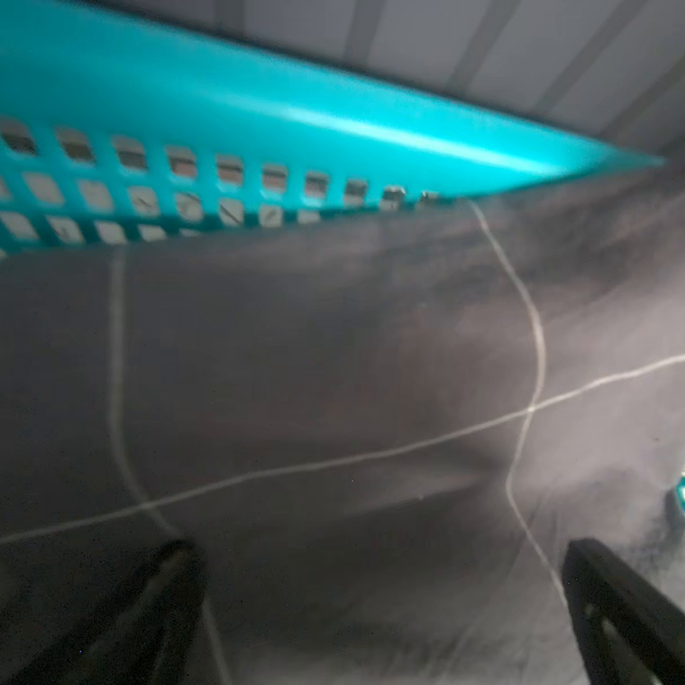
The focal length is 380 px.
**Question:** Please give the horizontal and the vertical move that line up the jaws with the basket @ (248, 96). No need to be exact.
**Answer:** You point straight at the basket @ (248, 96) after moving 0.03 m to the left and 0.09 m up.

**Question:** The basket @ (248, 96): still ahead of the fingertips after they advance 0.01 m in the direction they face?
**Answer:** Yes.

